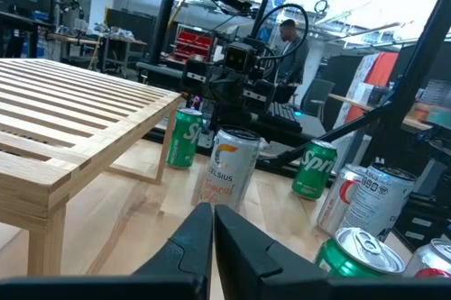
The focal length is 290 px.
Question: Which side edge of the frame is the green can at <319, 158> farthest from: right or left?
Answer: Left

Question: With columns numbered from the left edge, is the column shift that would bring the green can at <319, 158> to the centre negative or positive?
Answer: Negative

